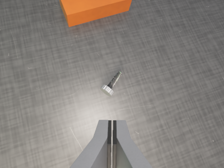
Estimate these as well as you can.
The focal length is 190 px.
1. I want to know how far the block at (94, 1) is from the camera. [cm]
34.2cm
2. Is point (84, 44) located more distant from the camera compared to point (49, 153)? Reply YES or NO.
YES
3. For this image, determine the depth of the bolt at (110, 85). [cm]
32.7cm
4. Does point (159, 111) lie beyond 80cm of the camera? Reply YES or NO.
NO
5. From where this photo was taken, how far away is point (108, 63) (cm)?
35.4cm
